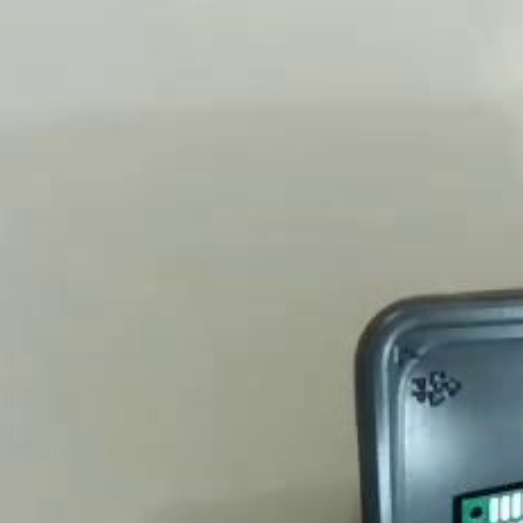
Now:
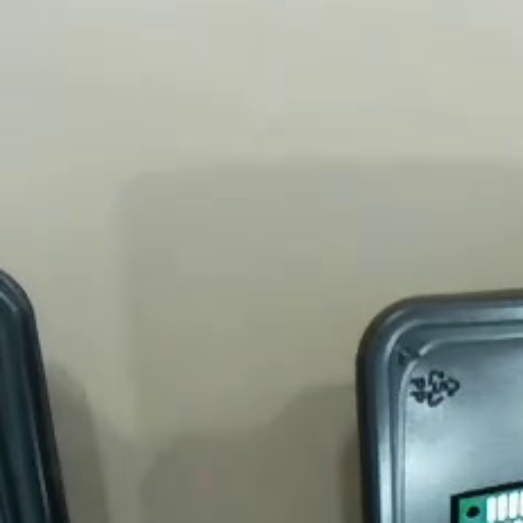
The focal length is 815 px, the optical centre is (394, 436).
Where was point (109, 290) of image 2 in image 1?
out of view
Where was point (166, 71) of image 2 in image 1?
out of view
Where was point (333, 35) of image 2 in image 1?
out of view
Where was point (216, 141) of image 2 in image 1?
out of view
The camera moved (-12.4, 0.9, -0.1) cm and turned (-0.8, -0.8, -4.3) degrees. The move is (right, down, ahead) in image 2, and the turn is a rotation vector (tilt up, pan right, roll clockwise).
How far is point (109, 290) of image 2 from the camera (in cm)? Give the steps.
In image 1: out of view, so can't triangulate
Estimated depth ≈ 14.0 cm
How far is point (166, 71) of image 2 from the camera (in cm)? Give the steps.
In image 1: out of view, so can't triangulate
Estimated depth ≈ 13.3 cm
